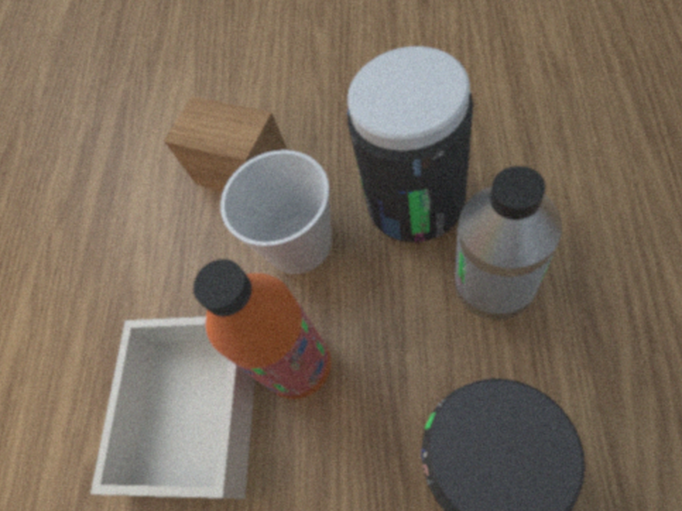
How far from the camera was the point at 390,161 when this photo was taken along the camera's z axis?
0.352 m

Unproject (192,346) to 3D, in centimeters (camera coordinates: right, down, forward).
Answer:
(-13.3, 8.2, 44.3)

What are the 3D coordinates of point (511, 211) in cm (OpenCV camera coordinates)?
(10.0, -2.6, 29.9)

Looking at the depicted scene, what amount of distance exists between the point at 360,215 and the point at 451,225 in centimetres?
8.6

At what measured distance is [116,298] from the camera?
485 millimetres

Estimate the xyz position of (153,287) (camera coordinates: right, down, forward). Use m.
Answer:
(-0.183, 0.031, 0.483)

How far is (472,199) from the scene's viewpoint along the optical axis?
34.6 cm

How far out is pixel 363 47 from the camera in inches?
22.81

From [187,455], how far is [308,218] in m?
0.236

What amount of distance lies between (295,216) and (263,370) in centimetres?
19.6

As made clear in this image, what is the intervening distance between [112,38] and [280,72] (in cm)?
26.0

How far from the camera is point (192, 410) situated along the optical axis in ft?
1.363

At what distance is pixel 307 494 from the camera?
0.372 meters

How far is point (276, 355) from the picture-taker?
1.021ft

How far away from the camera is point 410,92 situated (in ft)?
1.143

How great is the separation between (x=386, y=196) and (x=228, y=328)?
0.560ft

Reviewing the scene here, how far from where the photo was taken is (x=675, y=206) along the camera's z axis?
42.8 cm
